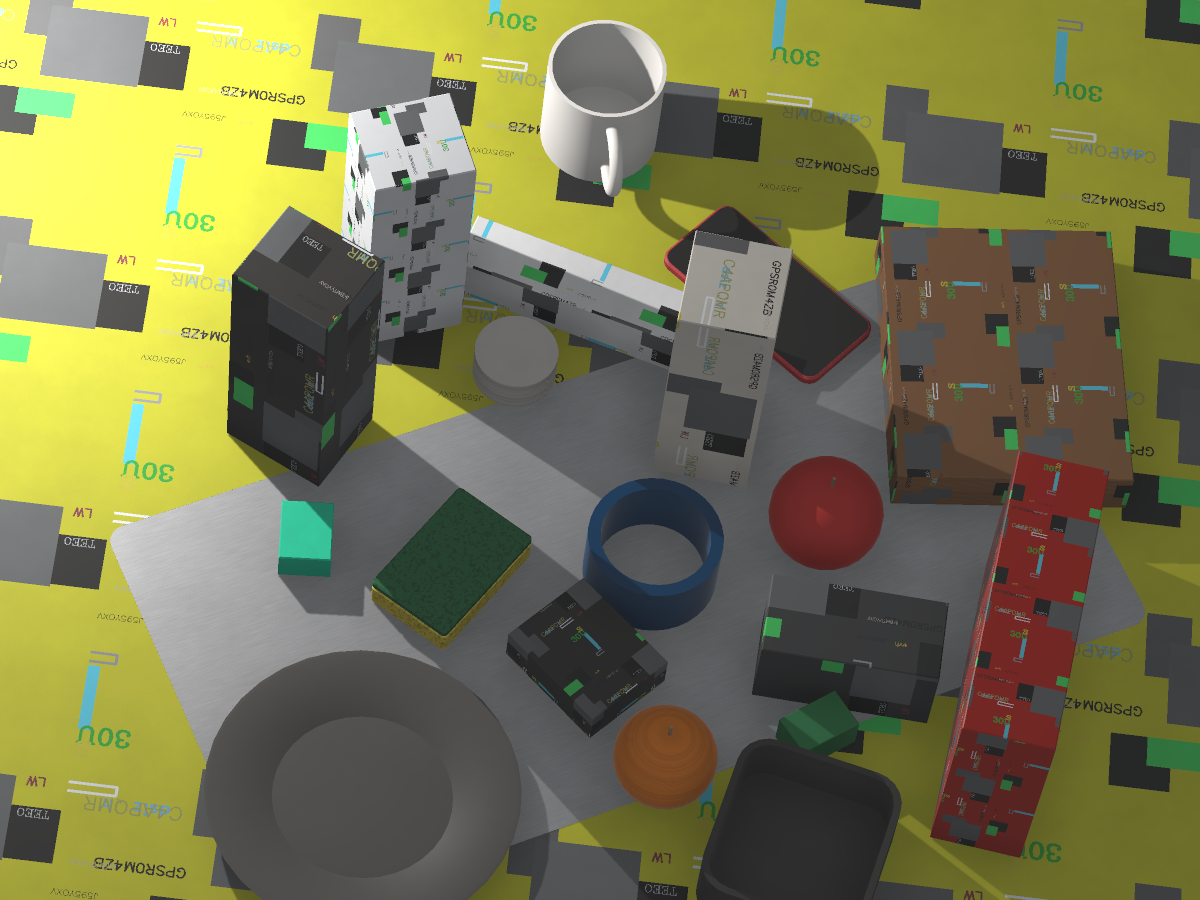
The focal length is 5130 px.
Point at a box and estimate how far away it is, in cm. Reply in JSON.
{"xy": [1020, 654], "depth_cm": 336.0}
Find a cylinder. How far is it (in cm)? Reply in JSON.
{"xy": [515, 361], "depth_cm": 360.1}
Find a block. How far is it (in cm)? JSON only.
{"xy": [306, 538], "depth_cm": 351.6}
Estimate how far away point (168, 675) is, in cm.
348.0
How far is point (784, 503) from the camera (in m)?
3.520
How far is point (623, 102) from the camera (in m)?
3.751
